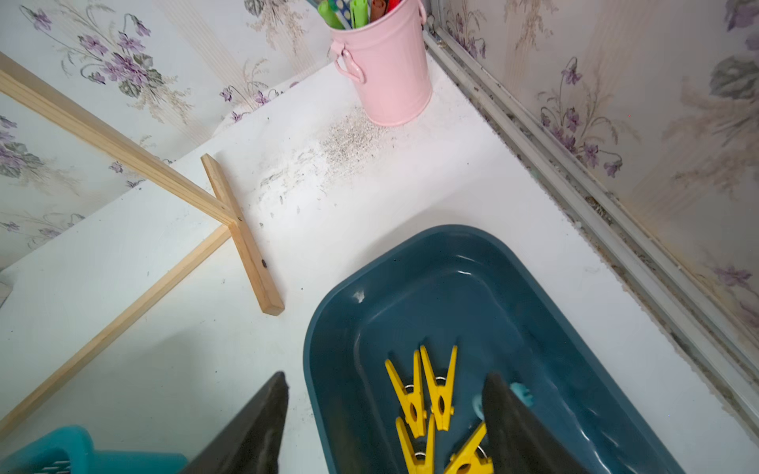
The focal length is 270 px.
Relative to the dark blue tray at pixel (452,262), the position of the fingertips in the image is lower.
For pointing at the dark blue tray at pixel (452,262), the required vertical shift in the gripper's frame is down.
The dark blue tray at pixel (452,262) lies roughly 14.9cm from the fingertips.
